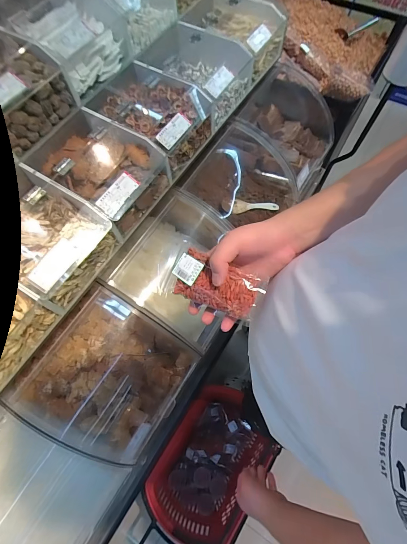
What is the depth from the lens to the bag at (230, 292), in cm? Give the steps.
Edges: (173, 267), (256, 307)
True size across the line of sight ≈ 11.9 cm
Apparent size = √((256 - 173)² + (307 - 267)²) = 92 px
Focal length ≈ 290 px
Distance = focal length · true size / apparent size = 290 · 11.9 / 92 = 37.5 cm
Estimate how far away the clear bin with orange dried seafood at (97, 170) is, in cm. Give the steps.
Edges: (53, 130), (155, 203)
True size across the line of sight ≈ 29.0 cm
Apparent size = √((155 - 53)² + (203 - 130)²) = 125 px
Distance = focal length · true size / apparent size = 290 · 29.0 / 125 = 67.3 cm
